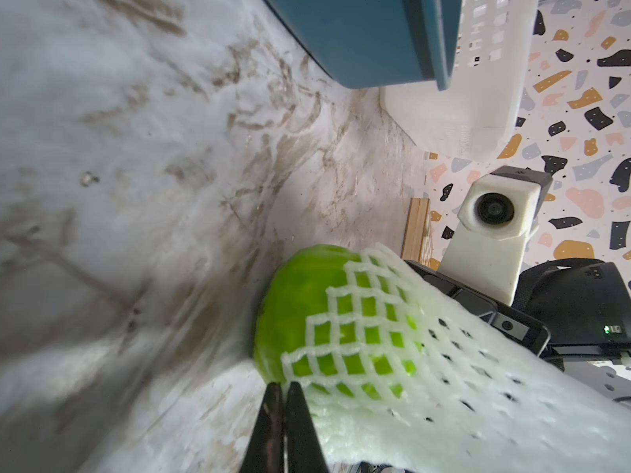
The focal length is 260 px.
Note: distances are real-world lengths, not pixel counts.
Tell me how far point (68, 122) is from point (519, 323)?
23.9 centimetres

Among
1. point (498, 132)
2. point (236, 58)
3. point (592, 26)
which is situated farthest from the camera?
point (592, 26)

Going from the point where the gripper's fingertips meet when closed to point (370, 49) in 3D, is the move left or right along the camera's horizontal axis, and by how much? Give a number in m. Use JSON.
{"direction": "right", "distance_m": 0.034}

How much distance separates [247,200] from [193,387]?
74 mm

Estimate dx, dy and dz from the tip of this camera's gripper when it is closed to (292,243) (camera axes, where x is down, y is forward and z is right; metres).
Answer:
(-0.050, 0.059, -0.004)

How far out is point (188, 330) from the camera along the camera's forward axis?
0.303ft

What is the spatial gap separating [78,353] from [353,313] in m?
0.09

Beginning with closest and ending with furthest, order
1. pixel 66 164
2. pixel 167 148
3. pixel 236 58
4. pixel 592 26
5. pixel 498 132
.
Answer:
1. pixel 66 164
2. pixel 167 148
3. pixel 236 58
4. pixel 498 132
5. pixel 592 26

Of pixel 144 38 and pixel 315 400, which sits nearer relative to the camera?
pixel 144 38

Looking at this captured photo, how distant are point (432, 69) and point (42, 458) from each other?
7.49 inches

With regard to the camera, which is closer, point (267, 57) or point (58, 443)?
point (58, 443)

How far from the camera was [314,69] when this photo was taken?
6.17 inches

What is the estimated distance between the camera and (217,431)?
0.364ft

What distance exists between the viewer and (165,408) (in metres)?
0.09

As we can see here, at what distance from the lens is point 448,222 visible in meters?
0.70

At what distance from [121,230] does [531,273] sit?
307 millimetres

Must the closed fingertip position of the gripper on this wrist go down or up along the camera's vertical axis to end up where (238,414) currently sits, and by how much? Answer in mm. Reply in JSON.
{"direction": "down", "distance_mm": 27}

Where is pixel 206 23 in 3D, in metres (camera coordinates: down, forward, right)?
(-0.068, 0.089, -0.037)

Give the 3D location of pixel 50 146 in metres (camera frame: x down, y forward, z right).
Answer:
(-0.019, 0.055, -0.060)

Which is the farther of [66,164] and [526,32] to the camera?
[526,32]

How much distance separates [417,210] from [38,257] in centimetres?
50.8

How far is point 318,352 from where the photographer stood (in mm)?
96

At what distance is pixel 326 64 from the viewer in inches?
5.82

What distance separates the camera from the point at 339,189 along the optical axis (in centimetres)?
20.7

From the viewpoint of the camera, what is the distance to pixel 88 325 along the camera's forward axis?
64 mm

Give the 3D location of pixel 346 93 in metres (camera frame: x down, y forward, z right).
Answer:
(-0.097, 0.200, 0.021)

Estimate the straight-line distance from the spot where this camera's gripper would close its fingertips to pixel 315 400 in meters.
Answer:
0.01
